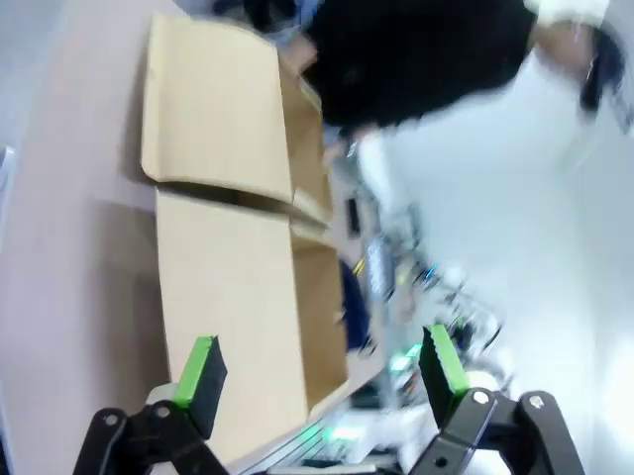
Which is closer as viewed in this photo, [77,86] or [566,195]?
[77,86]

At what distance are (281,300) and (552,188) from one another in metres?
4.08

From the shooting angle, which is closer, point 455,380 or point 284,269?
point 455,380

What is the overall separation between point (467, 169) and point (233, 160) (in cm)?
375.8

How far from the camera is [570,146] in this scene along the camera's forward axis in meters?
3.14

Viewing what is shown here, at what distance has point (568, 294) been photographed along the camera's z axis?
3130 millimetres

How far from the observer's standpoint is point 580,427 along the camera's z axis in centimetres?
272.1

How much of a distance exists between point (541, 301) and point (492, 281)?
1.942 ft

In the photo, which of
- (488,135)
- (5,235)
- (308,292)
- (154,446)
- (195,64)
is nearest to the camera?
(154,446)

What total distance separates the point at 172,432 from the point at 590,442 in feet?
14.72

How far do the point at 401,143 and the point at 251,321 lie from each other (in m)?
3.32

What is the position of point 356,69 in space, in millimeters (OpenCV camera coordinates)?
(93, -409, 780)

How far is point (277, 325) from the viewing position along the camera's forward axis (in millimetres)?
377

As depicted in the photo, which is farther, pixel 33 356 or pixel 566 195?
pixel 566 195

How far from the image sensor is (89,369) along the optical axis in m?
0.23

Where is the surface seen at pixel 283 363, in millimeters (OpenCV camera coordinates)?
(-36, 131, 374)

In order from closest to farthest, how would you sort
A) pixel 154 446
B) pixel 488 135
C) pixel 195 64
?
pixel 154 446
pixel 195 64
pixel 488 135

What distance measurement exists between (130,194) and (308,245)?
1.133 ft

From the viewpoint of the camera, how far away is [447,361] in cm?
11.2

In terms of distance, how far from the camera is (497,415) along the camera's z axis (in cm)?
8.8

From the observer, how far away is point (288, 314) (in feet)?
1.31

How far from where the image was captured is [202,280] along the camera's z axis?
0.29m

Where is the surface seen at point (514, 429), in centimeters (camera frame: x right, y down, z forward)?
(5.8, 5.5, 8.4)
